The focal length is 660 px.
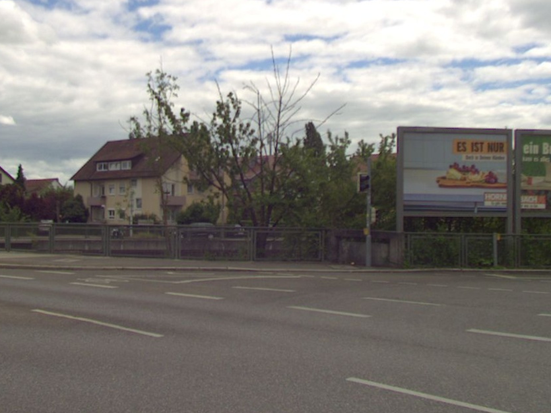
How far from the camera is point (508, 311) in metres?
11.5

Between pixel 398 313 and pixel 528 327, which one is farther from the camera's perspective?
pixel 398 313

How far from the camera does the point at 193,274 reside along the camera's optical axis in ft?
61.0

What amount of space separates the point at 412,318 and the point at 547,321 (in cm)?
186

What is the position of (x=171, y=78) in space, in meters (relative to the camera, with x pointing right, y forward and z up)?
(-3.49, 21.84, 4.17)

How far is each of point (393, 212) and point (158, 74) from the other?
8908 mm

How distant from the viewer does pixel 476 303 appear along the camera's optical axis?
492 inches

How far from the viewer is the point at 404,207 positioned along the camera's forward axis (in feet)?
71.5

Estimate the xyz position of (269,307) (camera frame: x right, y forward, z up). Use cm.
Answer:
(-13, 1121, -165)

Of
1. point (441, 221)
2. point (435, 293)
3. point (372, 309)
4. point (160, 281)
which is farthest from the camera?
point (441, 221)

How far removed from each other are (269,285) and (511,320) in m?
6.59

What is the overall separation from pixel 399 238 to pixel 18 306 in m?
13.3

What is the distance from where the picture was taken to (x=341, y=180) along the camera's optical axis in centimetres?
2234

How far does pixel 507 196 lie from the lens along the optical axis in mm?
22585

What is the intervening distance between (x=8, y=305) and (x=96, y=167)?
6691 centimetres

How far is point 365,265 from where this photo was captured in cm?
2171

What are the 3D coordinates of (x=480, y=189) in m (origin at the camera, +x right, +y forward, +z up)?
(6.57, 22.40, 0.53)

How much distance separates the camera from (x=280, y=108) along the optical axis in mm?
22852

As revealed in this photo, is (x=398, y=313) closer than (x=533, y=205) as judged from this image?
Yes

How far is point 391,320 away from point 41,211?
63.3 metres

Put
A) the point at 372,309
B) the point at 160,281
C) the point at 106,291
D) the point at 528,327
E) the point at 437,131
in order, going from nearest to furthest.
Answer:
the point at 528,327
the point at 372,309
the point at 106,291
the point at 160,281
the point at 437,131

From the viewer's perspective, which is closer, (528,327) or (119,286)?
(528,327)

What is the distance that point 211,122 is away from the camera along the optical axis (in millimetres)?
24545
